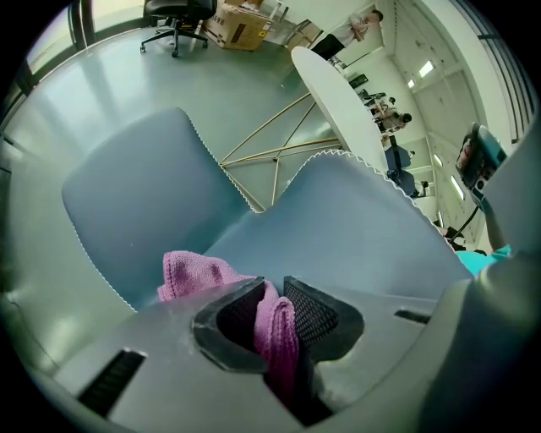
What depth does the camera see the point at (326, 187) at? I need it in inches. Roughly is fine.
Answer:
5 inches
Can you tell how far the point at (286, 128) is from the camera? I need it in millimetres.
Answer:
976 millimetres
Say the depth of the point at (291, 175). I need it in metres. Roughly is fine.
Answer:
0.94 metres
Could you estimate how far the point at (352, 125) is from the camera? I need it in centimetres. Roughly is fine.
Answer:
20 centimetres
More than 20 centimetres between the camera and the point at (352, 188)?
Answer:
no
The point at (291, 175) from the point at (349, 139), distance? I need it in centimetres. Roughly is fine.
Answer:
79 centimetres
